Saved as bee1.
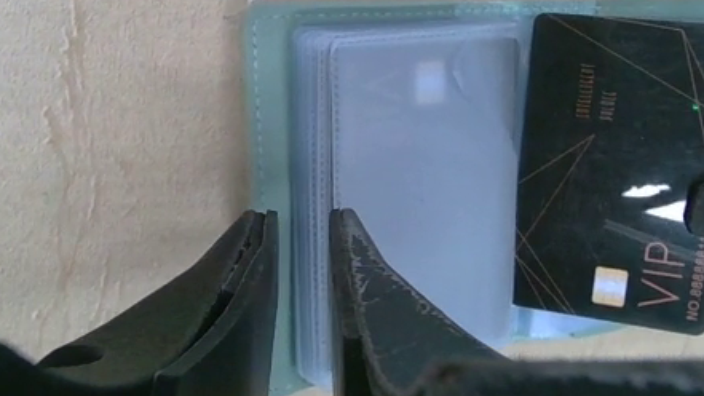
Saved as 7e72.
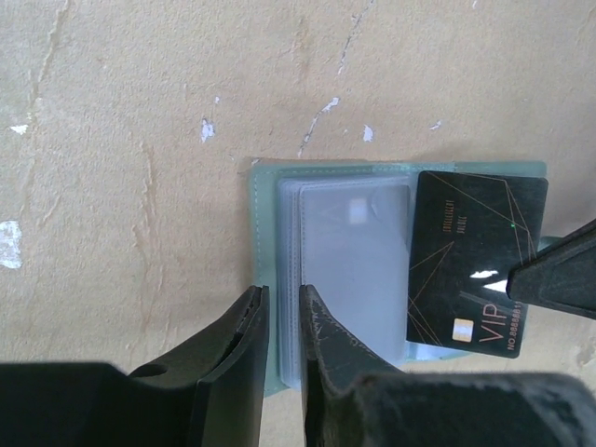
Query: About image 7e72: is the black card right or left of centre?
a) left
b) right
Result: b) right
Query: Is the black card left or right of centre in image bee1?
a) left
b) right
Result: b) right
